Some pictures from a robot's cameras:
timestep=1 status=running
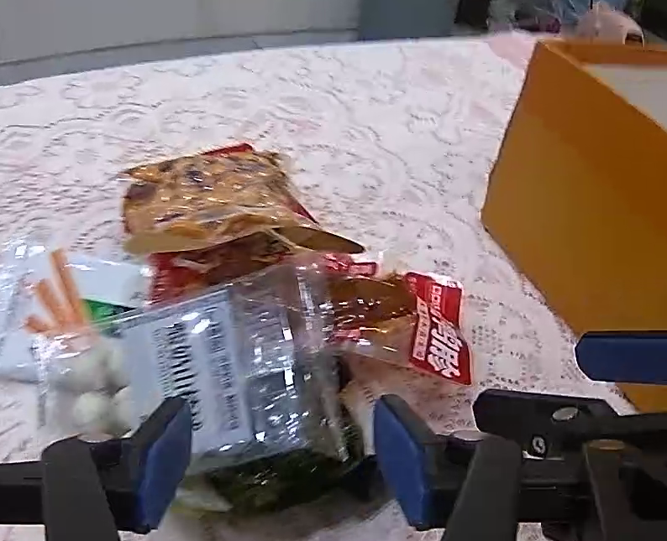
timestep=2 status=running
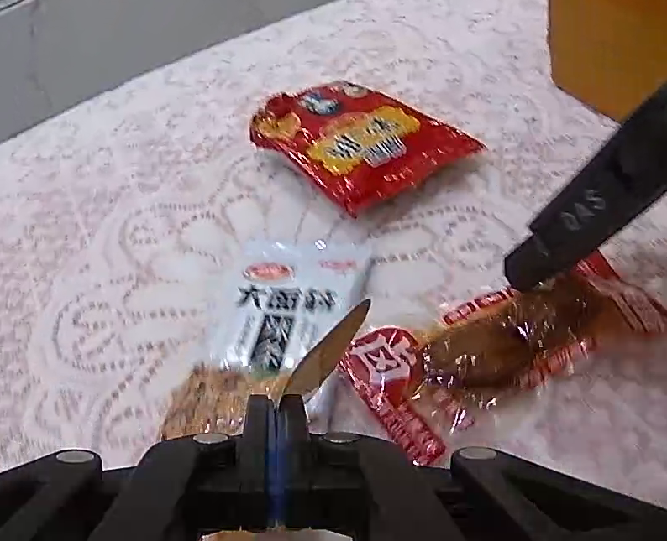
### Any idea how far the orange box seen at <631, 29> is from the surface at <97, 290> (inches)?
about 12.7in

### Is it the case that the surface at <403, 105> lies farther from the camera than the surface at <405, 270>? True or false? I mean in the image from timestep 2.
true

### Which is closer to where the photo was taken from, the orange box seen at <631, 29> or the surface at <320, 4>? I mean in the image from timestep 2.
the orange box seen at <631, 29>

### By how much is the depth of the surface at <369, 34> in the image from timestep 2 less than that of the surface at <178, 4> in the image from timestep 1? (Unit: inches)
35.3in

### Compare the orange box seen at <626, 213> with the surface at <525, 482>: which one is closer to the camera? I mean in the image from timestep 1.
the surface at <525, 482>

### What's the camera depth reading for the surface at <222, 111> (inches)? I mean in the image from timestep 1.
about 16.1in

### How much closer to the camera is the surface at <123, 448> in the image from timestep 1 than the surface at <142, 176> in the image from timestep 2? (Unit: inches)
11.0in

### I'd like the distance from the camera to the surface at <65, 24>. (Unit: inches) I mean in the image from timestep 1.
about 50.3in

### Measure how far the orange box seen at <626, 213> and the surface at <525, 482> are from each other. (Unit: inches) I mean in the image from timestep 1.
about 8.1in

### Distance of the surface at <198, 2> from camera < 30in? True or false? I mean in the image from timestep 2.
false

